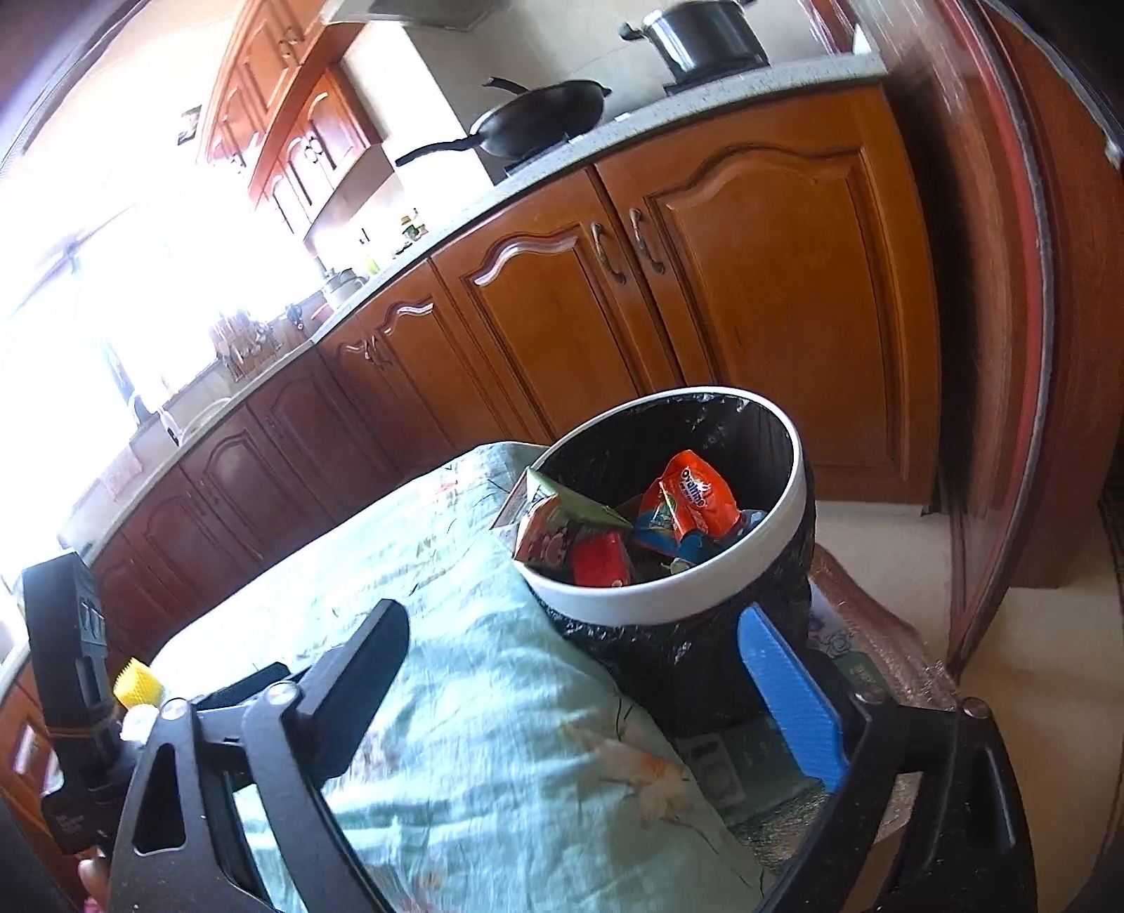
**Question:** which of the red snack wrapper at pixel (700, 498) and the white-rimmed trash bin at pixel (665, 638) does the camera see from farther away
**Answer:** That's the red snack wrapper.

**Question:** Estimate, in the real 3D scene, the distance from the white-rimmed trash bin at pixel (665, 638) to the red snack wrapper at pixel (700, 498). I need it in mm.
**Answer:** They're about 84 millimeters apart.

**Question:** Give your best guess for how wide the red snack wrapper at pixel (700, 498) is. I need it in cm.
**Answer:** Somewhere near 3.5 centimeters.

